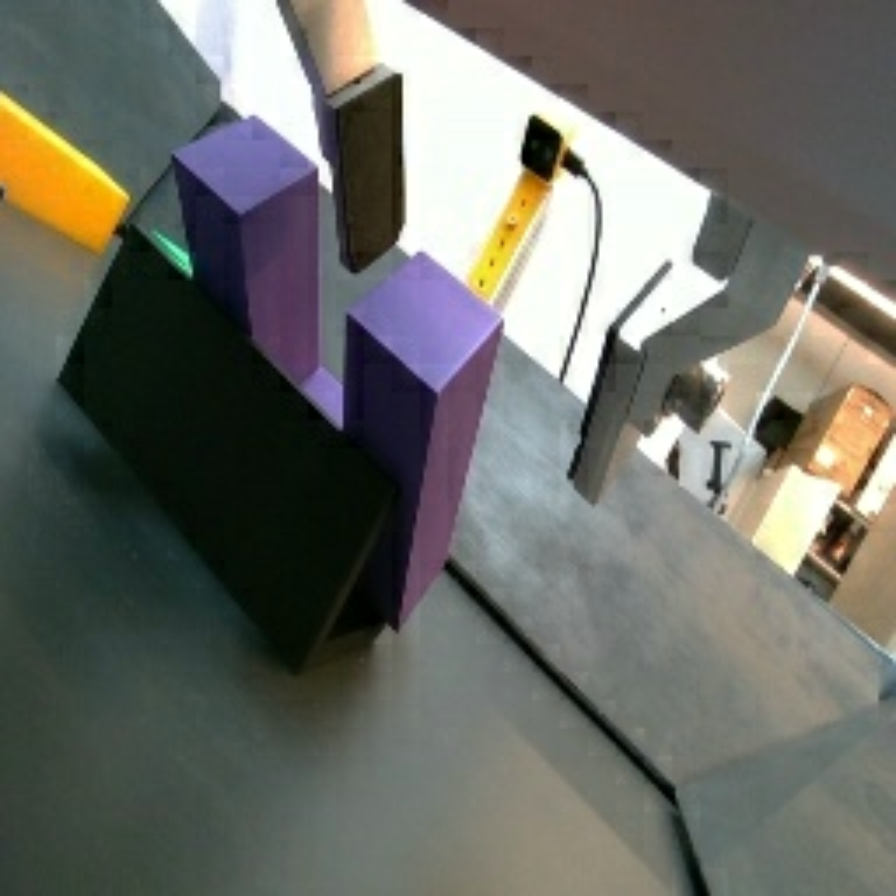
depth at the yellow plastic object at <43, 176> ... 0.325m
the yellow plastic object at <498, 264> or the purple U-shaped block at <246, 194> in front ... The purple U-shaped block
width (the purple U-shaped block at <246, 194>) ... 0.039m
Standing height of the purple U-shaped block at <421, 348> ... 0.090m
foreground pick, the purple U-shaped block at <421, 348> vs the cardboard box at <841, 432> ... The purple U-shaped block
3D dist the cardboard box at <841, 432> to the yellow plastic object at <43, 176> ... 4.004m
